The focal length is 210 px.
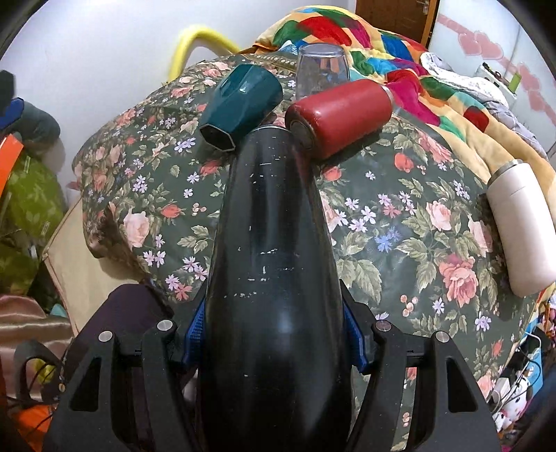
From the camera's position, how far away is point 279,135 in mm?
141

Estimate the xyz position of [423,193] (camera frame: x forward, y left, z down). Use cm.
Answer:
(17.9, -15.6, -3.8)

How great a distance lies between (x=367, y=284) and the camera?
15.3cm

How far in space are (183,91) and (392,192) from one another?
409 mm

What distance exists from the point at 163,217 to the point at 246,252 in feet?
0.50

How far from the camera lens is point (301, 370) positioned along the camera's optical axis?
5.4cm

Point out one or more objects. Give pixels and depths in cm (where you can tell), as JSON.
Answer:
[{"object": "clear glass", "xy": [321, 75]}, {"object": "teal faceted cup", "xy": [241, 104], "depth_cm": 17.9}, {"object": "black flask", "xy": [271, 243], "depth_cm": 7.8}, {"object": "white flask", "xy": [517, 229]}, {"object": "red flask", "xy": [338, 116], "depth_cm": 16.0}]

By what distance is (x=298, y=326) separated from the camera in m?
0.06

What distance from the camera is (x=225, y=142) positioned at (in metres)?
0.20

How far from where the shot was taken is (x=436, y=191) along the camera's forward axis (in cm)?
17.7

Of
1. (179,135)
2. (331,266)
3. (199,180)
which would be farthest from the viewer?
(179,135)

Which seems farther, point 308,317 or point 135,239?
point 135,239

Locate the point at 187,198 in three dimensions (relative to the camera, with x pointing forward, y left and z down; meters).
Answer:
(0.202, 0.084, -0.032)

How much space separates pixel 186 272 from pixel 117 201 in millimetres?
143

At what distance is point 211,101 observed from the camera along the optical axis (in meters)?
0.19

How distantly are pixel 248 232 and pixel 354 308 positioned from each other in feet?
0.17

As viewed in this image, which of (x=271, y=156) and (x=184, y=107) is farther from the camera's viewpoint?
(x=184, y=107)

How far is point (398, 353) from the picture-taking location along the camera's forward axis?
0.176 ft
